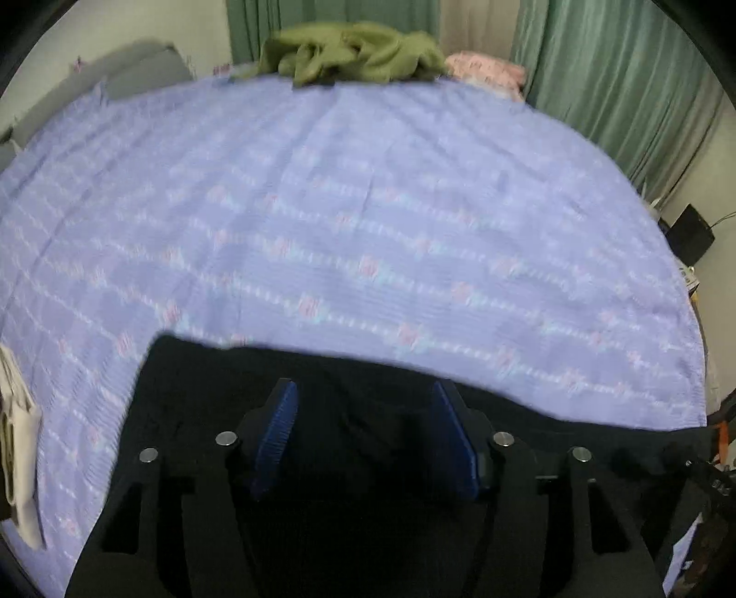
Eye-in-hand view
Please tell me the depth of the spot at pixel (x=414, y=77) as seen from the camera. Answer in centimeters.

61.6

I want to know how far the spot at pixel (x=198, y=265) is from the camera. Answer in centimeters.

24.3

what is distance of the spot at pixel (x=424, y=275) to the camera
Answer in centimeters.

24.6

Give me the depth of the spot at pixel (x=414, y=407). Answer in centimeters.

17.7

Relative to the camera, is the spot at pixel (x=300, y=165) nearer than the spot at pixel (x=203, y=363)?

nope

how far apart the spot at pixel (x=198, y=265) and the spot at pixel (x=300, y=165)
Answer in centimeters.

17.9

